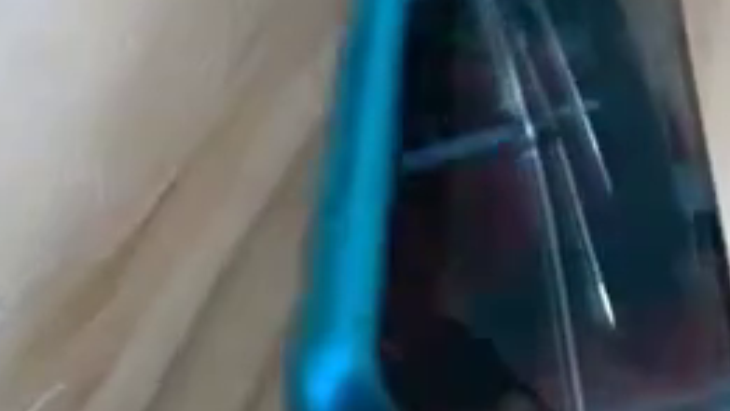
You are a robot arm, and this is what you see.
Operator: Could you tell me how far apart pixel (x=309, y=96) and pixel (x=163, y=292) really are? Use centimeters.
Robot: 4.4 centimeters
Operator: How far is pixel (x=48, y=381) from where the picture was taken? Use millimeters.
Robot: 106 millimeters
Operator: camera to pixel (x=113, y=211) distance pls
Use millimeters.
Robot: 120 millimeters
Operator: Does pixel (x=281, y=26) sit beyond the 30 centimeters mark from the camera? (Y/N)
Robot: N
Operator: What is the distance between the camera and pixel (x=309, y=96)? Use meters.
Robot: 0.148 meters
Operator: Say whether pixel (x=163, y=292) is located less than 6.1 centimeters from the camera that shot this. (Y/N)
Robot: N
